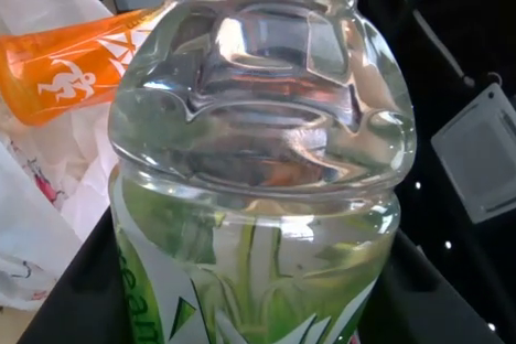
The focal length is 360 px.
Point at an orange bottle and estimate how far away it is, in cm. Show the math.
Position in the image: (43, 73)
Opposite edges: (64, 27), (81, 106)
Apparent size = √((81 − 64)² + (106 − 27)²) = 81 px
Actual size ≈ 5.9 cm
Depth = focal length × actual size / apparent size = 360 × 5.9 / 81 = 26.2 cm
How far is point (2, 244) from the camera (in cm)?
18.7
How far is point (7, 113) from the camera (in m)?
0.276
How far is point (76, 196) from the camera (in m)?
0.370
